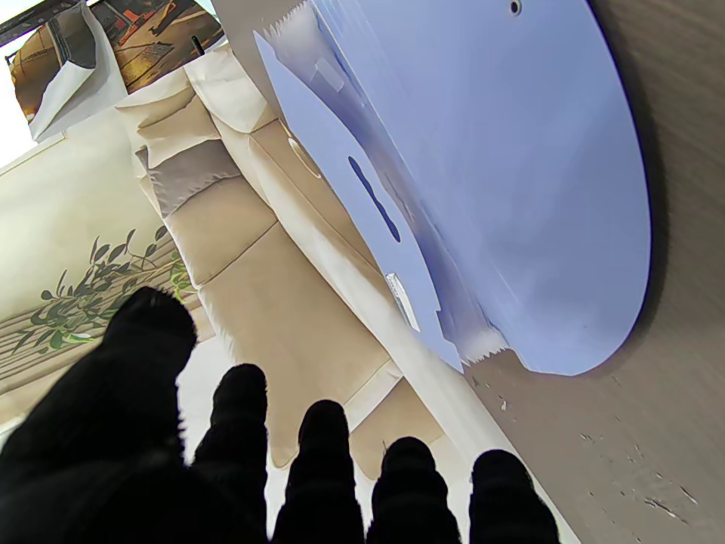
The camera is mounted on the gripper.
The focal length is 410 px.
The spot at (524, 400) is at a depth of 379 mm.
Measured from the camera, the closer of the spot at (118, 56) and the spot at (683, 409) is the spot at (683, 409).
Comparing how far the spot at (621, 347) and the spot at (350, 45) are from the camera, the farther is the spot at (350, 45).
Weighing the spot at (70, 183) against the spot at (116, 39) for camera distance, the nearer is the spot at (70, 183).
